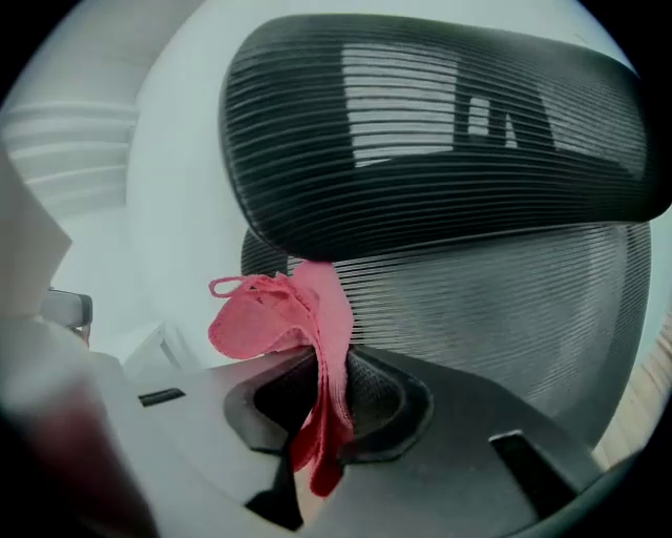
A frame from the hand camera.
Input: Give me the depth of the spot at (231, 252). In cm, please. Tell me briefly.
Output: 28.1 cm or so.
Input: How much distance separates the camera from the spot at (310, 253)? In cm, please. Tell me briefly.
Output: Roughly 8.1 cm from the viewpoint.
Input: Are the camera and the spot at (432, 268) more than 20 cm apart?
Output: No.
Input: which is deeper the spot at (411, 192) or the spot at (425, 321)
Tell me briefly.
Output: Farther: the spot at (425, 321)
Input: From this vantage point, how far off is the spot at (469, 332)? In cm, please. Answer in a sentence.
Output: It's about 9.0 cm away.
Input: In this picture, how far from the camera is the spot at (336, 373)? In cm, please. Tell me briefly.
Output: About 7.1 cm.
